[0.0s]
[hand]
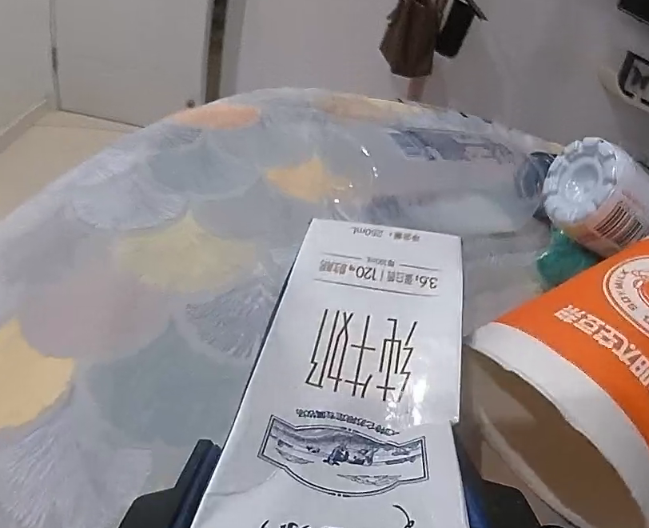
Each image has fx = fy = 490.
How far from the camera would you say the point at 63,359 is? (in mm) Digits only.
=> 160
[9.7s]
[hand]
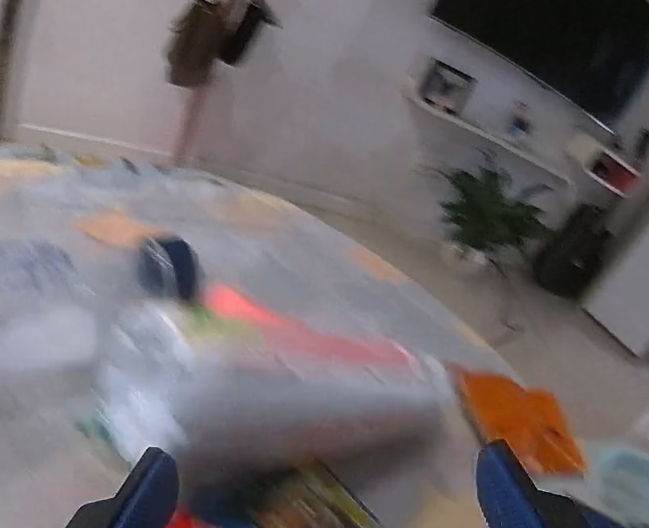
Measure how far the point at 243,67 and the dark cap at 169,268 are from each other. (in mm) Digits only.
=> 1560
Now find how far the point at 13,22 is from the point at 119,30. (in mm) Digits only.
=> 397
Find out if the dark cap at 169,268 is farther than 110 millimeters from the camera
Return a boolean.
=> true
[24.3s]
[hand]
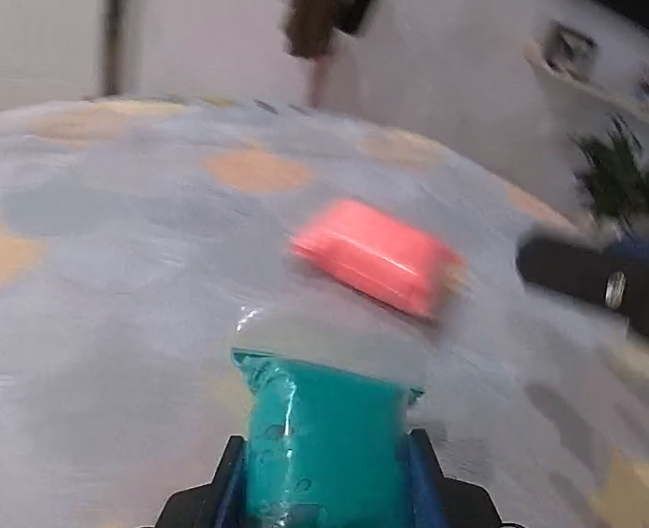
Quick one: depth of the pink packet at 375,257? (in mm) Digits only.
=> 191
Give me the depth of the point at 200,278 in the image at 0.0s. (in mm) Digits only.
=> 200
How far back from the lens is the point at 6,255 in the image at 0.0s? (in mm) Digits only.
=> 189
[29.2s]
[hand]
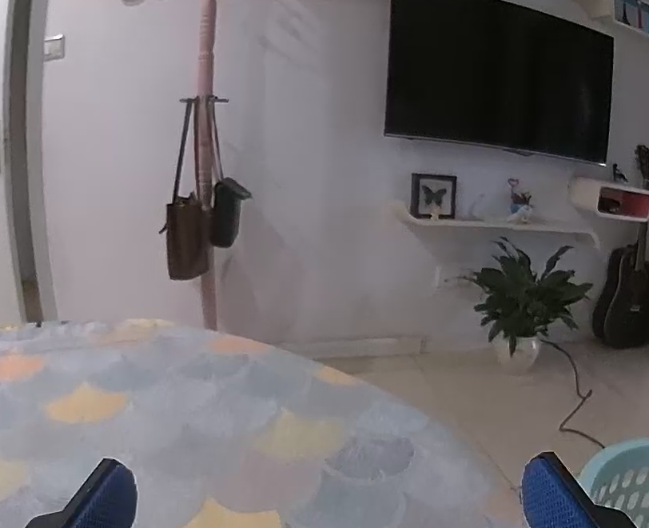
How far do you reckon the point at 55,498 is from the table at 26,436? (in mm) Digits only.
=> 66
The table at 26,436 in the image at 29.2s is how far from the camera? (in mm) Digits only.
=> 253
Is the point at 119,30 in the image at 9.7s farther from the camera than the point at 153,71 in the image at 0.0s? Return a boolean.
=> false
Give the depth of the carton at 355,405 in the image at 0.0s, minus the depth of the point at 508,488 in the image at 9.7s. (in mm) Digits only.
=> 25
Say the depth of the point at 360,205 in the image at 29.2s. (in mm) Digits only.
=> 1850
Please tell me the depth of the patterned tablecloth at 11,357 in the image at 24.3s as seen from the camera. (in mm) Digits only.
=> 137
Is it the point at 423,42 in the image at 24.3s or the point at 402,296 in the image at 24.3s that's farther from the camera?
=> point at 423,42 in the image at 24.3s
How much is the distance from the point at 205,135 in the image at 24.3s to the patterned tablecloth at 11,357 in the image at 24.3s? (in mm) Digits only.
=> 165
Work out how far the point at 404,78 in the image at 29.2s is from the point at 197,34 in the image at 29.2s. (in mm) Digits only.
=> 753
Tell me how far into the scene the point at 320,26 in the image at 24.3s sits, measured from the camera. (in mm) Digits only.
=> 1217
